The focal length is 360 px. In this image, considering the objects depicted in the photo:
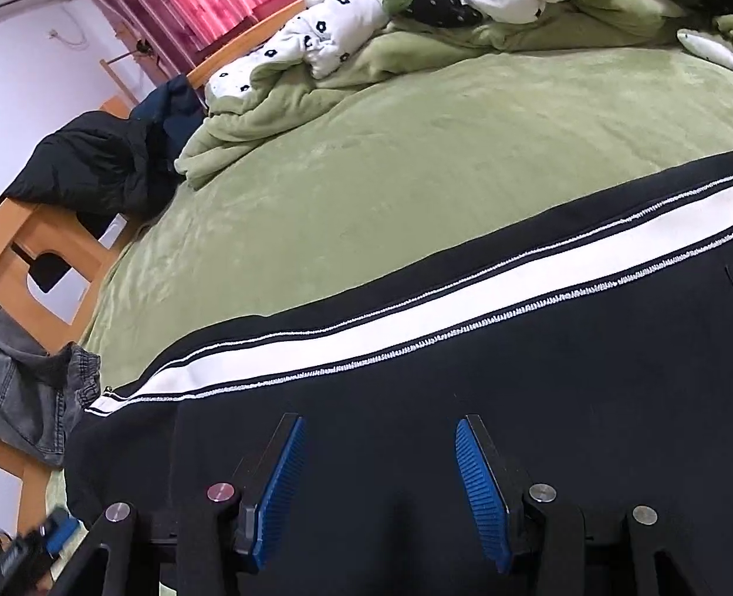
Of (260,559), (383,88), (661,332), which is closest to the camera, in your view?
(260,559)

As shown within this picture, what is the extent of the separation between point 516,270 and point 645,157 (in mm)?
206

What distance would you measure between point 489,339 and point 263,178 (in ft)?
1.73

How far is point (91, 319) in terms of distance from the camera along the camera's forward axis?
65.9cm

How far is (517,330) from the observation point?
20.4cm

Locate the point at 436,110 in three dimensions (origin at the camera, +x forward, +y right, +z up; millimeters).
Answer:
(469, 98, 274)

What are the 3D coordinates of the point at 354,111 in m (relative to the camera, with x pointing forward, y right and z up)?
(0.610, -0.026, 0.348)

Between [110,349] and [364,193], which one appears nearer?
[364,193]

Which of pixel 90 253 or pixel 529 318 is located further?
pixel 90 253

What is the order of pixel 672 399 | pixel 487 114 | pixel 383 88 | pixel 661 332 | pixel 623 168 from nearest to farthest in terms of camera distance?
pixel 672 399 → pixel 661 332 → pixel 623 168 → pixel 487 114 → pixel 383 88

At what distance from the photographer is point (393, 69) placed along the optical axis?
0.61m

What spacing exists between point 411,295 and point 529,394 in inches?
4.46

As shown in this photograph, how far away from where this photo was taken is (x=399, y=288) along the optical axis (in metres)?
0.27

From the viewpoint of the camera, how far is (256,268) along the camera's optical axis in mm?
423

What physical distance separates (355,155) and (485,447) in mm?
462

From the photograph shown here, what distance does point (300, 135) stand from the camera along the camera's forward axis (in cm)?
65.8

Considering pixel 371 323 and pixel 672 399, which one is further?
pixel 371 323

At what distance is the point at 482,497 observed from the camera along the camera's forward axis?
0.282ft

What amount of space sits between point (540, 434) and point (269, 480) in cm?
14.7

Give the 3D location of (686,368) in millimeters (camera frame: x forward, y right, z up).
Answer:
(140, 179, -34)

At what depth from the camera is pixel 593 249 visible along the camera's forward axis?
209 mm

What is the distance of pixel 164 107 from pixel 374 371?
1.06m

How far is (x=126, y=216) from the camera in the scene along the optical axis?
0.89m
